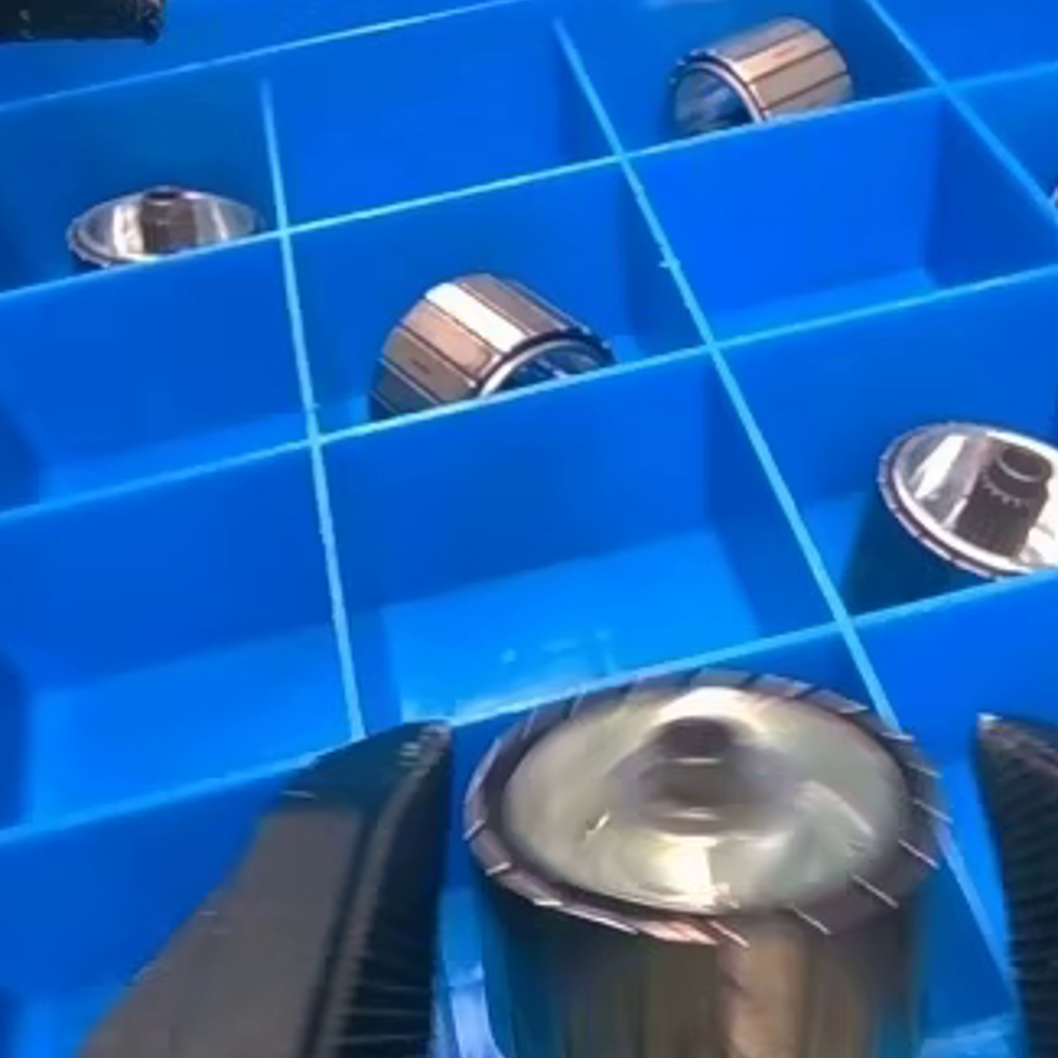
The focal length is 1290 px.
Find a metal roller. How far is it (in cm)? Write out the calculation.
Position in the image: (704, 848)
Edges: (486, 916), (919, 916)
Span in pixels = 919 − 486 = 433 px
True span ≈ 3.0 cm
Distance from the camera = focal length × true span ÷ span in pixels = 1290 × 3.0 ÷ 433 = 8.9 cm
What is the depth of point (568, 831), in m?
0.093
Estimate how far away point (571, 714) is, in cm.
10.4
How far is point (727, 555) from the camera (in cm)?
18.8
